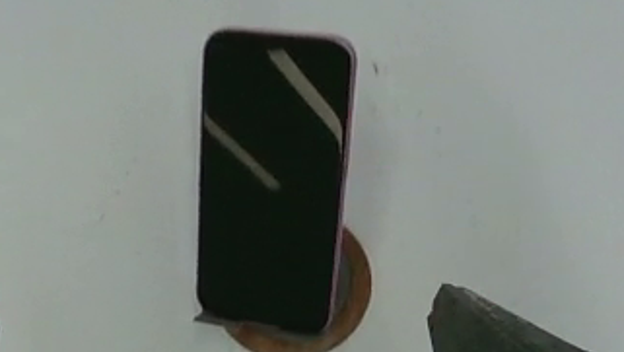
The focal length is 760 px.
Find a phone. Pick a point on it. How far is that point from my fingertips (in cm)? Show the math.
Where the fingertips would meet: pixel (210, 304), depth ≈ 14.9 cm
Phone: pixel (275, 133), depth ≈ 34.6 cm
Ahead = object depth − fingertip depth = 34.6 − 14.9 = 19.7 cm
Right of the fingertips ≈ 2.8 cm
Down from the fingertips ≈ -5.5 cm
Total distance = √(ahead² + right² + down²) = √(19.7² + 2.8² + (-5.5)²) = 20.6 cm
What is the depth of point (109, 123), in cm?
52.1
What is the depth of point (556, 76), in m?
0.47
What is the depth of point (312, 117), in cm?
33.9
